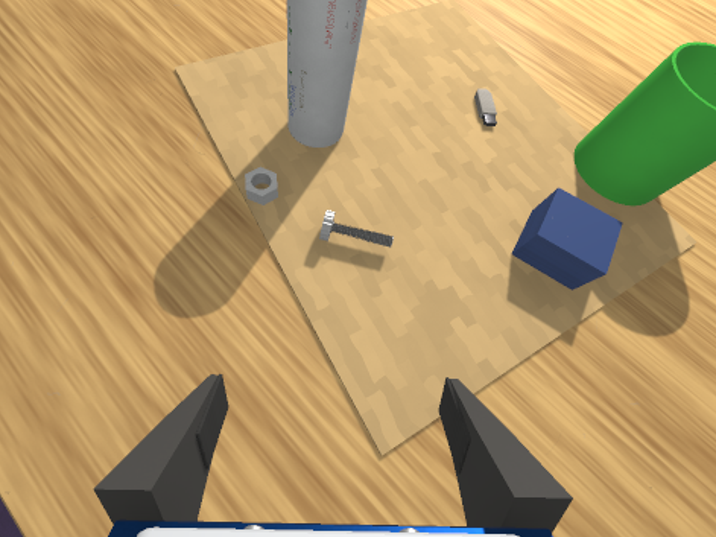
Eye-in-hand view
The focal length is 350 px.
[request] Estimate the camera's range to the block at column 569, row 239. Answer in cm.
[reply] Roughly 28.5 centimetres.
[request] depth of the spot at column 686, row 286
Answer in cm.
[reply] The spot at column 686, row 286 sits about 33.7 centimetres away.
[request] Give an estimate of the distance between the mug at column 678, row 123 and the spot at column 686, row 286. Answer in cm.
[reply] Approximately 14.4 centimetres.
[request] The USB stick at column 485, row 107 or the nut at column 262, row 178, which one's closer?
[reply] Looks like the nut.
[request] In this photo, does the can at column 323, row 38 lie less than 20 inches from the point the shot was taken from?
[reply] Yep.
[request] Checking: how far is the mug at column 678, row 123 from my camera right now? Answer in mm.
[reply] About 288 millimetres.
